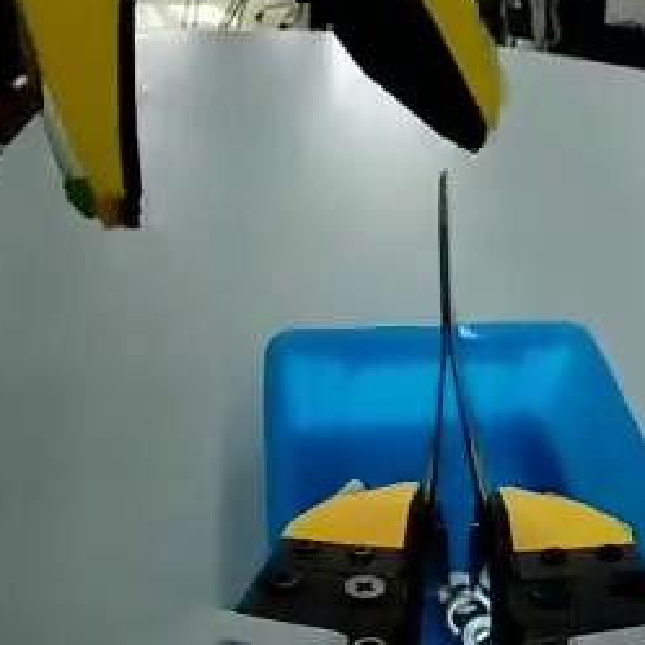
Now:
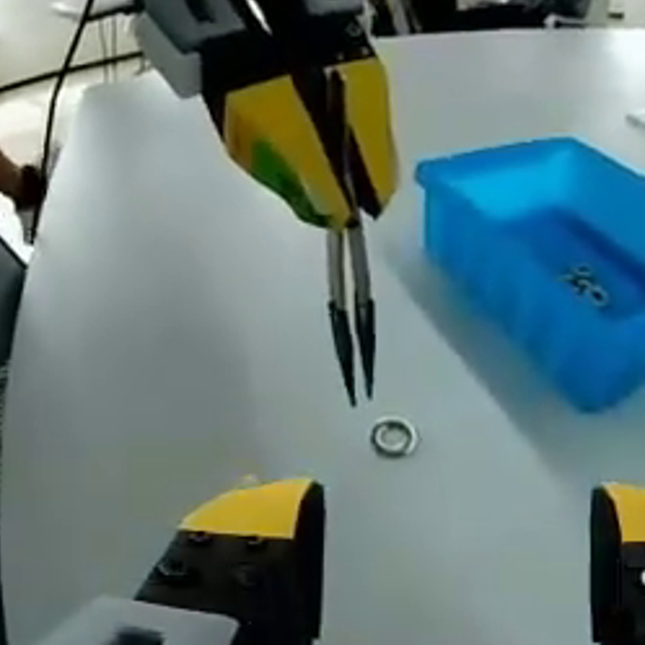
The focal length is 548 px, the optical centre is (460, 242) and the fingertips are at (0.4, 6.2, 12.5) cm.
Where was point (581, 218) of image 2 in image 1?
[551, 442]
